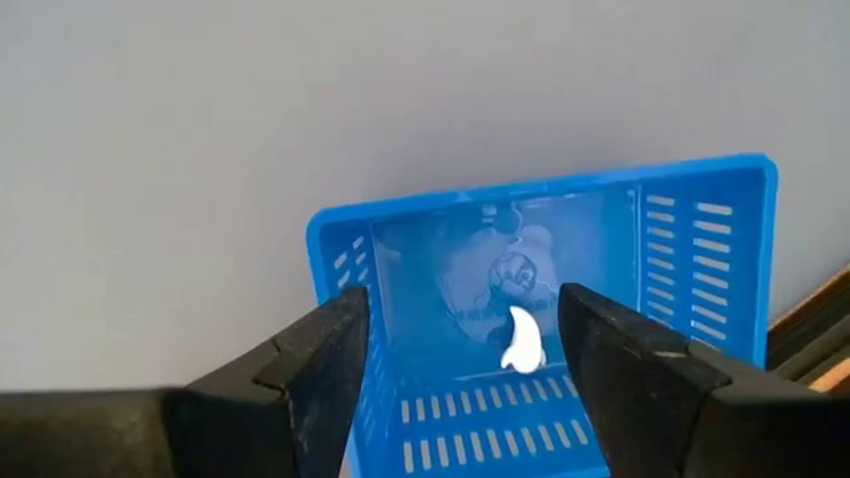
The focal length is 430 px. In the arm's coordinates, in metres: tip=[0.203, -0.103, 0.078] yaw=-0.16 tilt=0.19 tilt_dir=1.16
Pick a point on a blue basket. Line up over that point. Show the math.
Blue basket: pixel (654, 233)
Where the gripper would land: (434, 247)
Offset right in the picture ≈ 0.097 m
Offset up in the picture ≈ 0.007 m
Picture right, in the arm's axes = (cos(yaw), sin(yaw)) = (cos(-0.16), sin(-0.16)) = (0.987, -0.159)
Picture up, in the arm's axes = (-sin(yaw), cos(yaw)) = (0.159, 0.987)
Move = offset right · picture right + offset up · picture up = 0.097 · (0.987, -0.159) + 0.007 · (0.159, 0.987) = (0.097, -0.009) m
New position = tip + move = (0.203, -0.103) + (0.097, -0.009) = (0.300, -0.112) m
Length of the move = √(0.097² + (-0.009)²) = 0.097 m
Lined up before the move (within 0.02 m)? 0.097 ≥ 0.02, so no
